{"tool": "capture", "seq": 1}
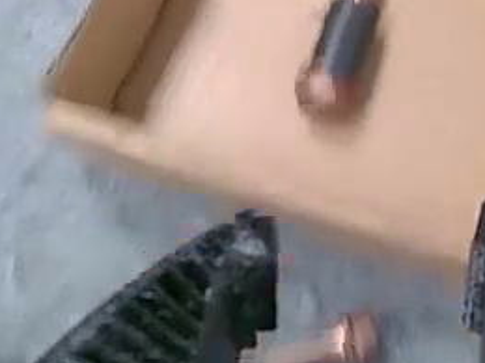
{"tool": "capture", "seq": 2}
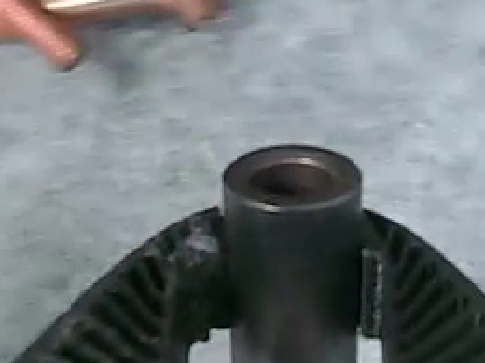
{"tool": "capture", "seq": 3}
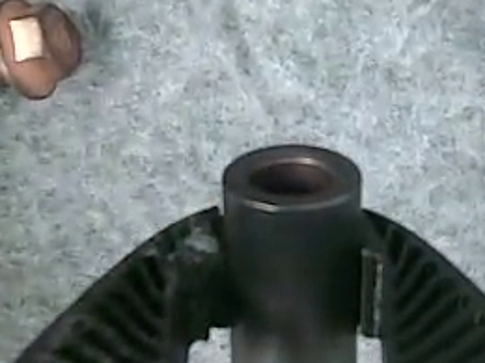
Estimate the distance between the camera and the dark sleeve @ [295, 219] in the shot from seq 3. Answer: 11.6 cm.
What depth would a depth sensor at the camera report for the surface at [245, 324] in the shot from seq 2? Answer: 12.8 cm.
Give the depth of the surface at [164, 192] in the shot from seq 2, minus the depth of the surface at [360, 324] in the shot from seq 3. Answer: 9.2 cm.
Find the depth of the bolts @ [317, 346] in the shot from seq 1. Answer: 25.0 cm.
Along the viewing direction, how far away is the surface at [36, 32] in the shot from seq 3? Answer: 16.2 cm.
